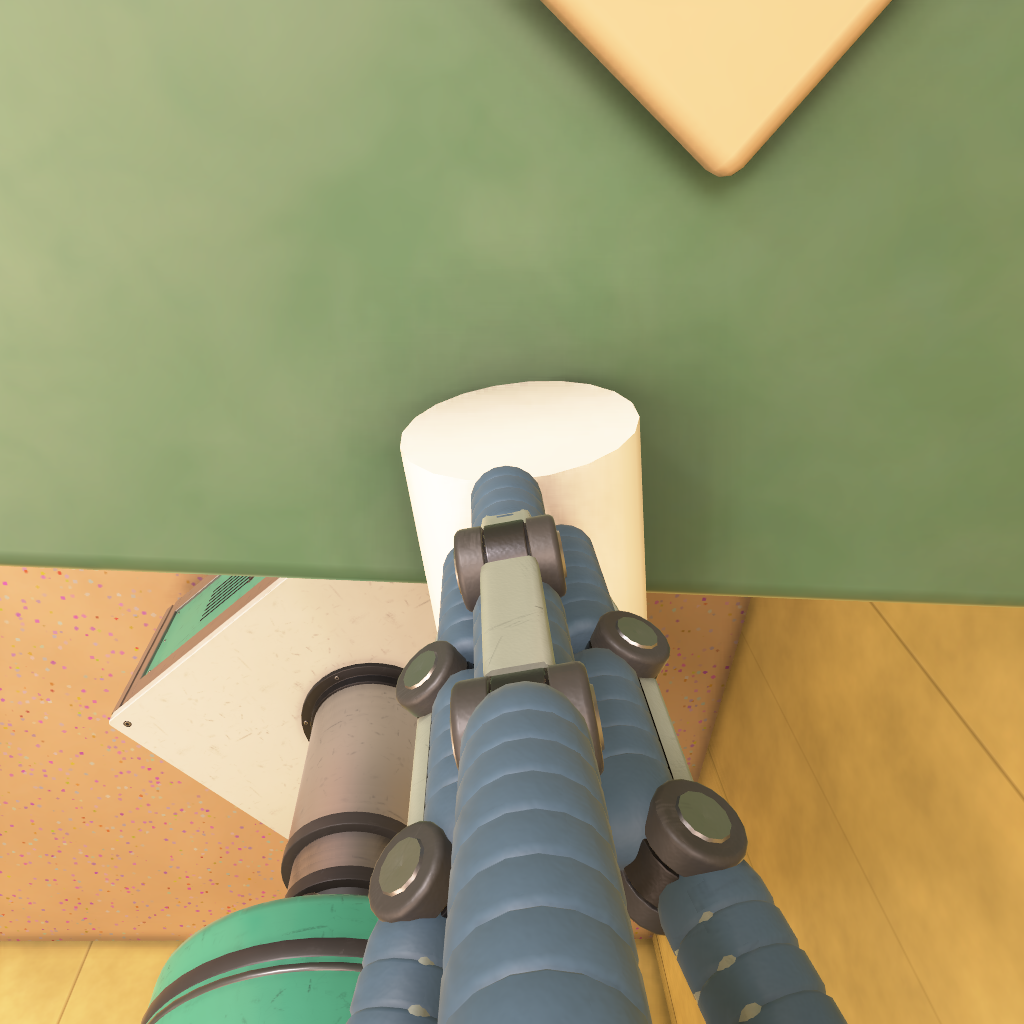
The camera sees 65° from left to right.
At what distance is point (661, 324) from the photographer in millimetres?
234

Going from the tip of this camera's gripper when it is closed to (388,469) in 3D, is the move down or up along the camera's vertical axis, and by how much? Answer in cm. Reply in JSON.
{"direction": "up", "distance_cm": 2.5}

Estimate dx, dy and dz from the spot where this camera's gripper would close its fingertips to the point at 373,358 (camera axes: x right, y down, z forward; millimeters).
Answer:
(-42, -56, 58)

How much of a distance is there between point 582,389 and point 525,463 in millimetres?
48

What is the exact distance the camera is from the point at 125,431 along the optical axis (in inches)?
9.45

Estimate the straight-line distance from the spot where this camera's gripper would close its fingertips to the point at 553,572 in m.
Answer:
0.04

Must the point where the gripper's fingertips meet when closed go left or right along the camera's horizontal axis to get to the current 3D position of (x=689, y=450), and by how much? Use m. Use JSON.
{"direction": "right", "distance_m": 0.056}

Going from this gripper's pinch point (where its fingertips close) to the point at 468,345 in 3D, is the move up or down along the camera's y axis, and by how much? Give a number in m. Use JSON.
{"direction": "up", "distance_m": 0.060}

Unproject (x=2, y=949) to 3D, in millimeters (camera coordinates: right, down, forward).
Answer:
(-1131, 971, 1768)

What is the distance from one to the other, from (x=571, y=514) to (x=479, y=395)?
6.0cm

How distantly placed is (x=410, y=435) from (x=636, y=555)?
69 mm

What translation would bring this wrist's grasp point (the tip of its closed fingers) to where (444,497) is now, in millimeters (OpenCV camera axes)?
(-18, -15, 19)

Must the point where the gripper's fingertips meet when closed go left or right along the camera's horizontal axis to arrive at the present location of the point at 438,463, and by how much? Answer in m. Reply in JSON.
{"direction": "left", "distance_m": 0.019}

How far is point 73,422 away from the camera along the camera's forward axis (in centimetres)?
23.8

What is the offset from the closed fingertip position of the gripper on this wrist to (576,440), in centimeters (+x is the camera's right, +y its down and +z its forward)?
(1.5, -2.9, 2.4)

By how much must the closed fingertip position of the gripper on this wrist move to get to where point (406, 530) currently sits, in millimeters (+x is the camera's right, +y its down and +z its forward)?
(-36, -5, 87)

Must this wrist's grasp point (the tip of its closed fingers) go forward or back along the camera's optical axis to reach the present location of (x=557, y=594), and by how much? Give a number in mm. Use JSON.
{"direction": "back", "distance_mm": 40}

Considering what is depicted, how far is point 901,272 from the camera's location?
23.1cm

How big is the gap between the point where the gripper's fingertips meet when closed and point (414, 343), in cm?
8.8

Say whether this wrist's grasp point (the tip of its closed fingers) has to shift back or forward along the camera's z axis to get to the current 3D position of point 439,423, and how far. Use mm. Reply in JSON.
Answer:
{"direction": "forward", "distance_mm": 44}
